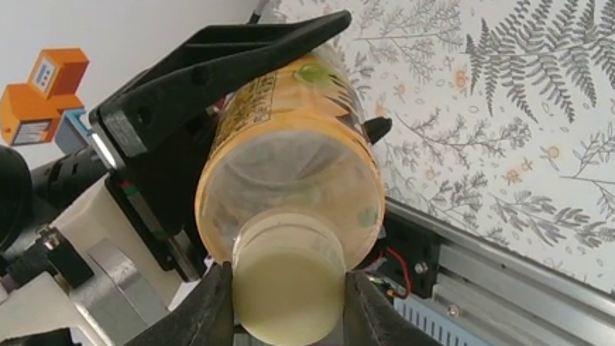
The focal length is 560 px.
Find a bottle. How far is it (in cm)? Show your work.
Location: (296, 116)
Endpoints: (206, 245), (377, 168)
Size in pixels = sqrt((377 - 206)^2 + (245 - 168)^2) = 188 px
Physical size ≈ 6.1 cm
Distance = focal length * physical size / size in pixels = 560 * 6.1 / 188 = 18.2 cm
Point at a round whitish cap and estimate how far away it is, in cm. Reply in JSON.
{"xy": [287, 254], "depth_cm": 13.7}
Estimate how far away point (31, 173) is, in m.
0.278
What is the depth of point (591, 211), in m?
0.390
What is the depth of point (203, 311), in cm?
10.8
